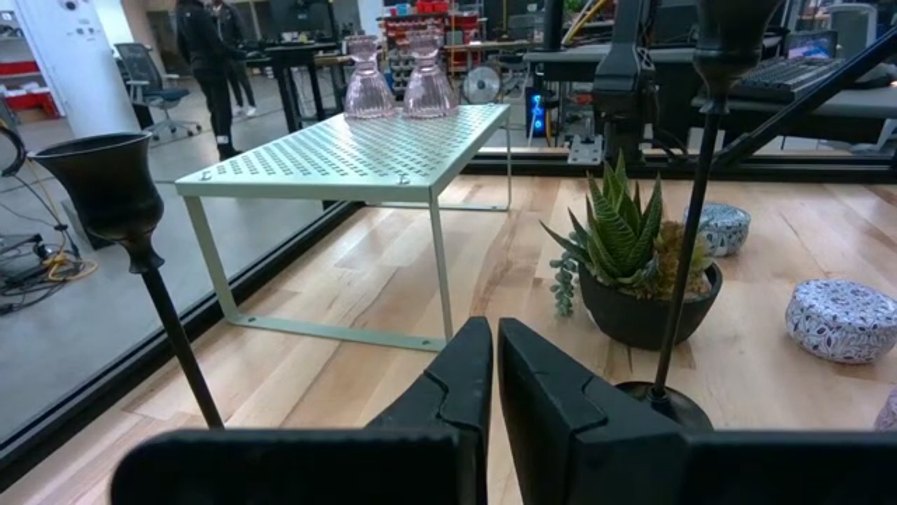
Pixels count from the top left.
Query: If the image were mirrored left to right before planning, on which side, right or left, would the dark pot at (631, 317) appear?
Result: left
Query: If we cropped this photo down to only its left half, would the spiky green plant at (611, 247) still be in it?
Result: no
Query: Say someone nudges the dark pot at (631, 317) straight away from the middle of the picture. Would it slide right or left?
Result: right
